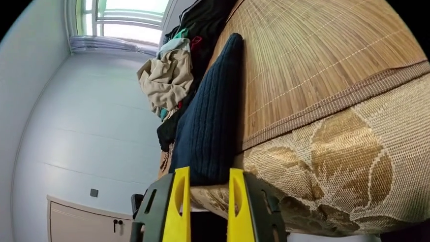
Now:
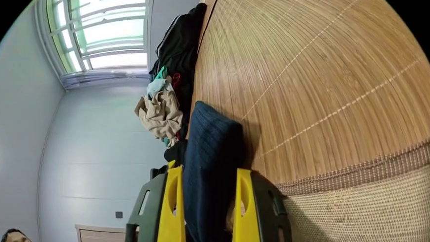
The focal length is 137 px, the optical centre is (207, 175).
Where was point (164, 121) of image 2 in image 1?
[168, 84]
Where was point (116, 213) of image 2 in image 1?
[92, 190]
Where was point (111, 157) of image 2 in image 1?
[99, 129]
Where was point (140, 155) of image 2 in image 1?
[131, 132]
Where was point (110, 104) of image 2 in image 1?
[112, 74]
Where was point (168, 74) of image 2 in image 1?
[188, 36]
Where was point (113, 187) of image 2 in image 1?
[95, 161]
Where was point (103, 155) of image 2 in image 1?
[91, 125]
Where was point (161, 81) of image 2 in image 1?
[179, 40]
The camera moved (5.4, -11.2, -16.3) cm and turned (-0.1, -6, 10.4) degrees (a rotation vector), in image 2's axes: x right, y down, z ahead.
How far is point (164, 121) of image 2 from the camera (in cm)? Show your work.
Same point in image 1: (168, 84)
Lens distortion: too large to triangulate
Depth ~ 85.9 cm
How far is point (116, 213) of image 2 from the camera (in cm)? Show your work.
Same point in image 1: (92, 190)
Lens distortion: too large to triangulate
Depth ~ 182.7 cm
